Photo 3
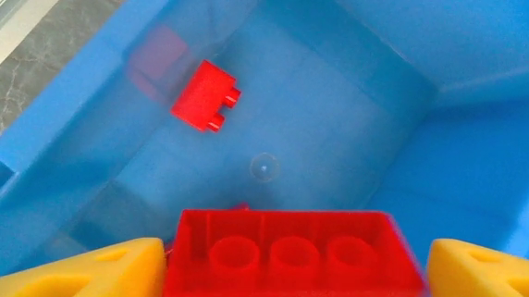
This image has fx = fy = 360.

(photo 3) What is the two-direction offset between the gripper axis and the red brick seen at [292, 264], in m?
Left 0.001 m, down 0.003 m.
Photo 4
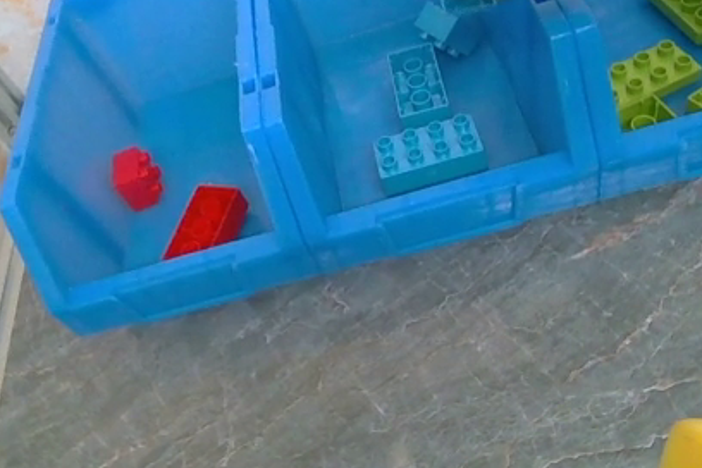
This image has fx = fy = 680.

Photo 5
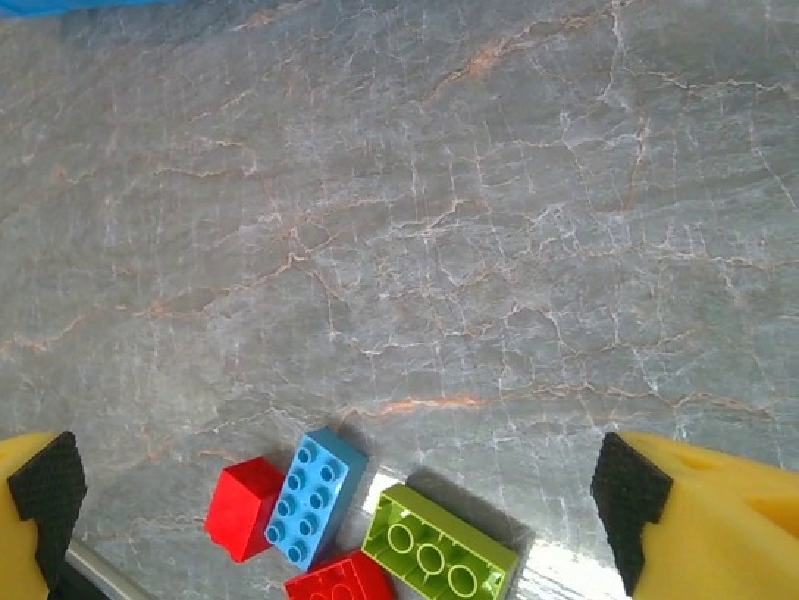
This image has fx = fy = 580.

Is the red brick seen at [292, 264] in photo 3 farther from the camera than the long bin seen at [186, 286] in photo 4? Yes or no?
No.
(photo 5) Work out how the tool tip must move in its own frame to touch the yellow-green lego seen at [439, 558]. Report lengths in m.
Right 0.048 m, down 0.171 m, forward 0.103 m.
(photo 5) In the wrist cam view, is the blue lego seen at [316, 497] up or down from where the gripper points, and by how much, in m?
Down 0.174 m.
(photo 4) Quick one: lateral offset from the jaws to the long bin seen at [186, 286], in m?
Left 0.076 m.
